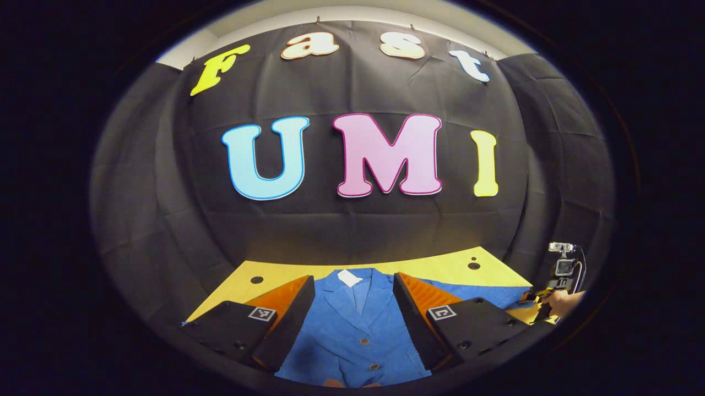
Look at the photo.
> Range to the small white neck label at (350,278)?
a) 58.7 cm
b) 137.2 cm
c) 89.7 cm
a
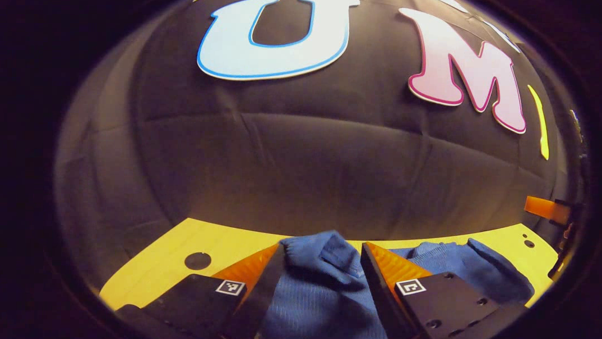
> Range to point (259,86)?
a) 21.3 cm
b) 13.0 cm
a
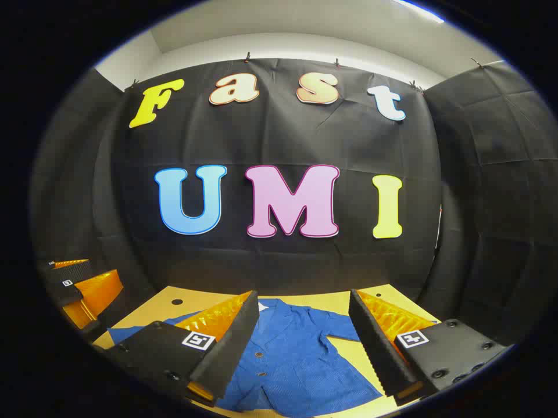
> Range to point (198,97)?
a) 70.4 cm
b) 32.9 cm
a
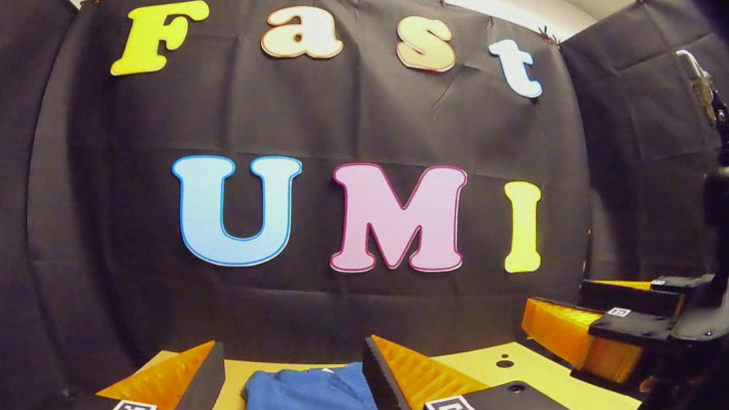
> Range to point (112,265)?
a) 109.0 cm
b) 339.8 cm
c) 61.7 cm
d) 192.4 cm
c
